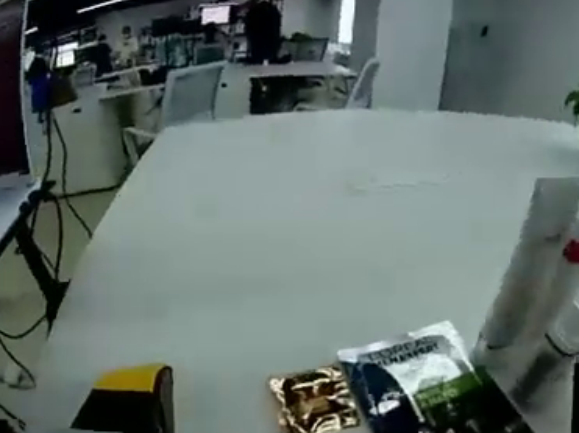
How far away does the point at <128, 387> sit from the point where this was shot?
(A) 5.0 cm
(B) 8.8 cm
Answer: B
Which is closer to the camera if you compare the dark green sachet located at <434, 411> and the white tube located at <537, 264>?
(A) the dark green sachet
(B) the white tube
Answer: B
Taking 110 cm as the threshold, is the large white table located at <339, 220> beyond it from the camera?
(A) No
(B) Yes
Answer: A
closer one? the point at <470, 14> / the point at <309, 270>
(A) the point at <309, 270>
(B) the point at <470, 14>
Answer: A
